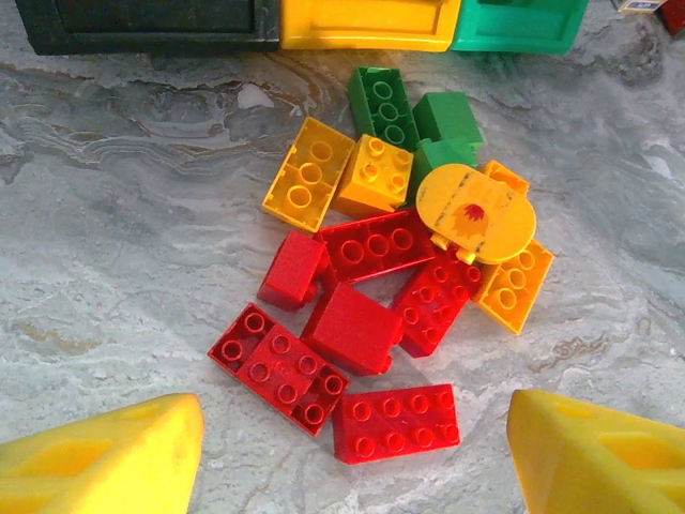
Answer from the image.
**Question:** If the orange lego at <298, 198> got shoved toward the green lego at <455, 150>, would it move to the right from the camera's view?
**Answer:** yes

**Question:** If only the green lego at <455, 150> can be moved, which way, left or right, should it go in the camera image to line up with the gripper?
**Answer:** left

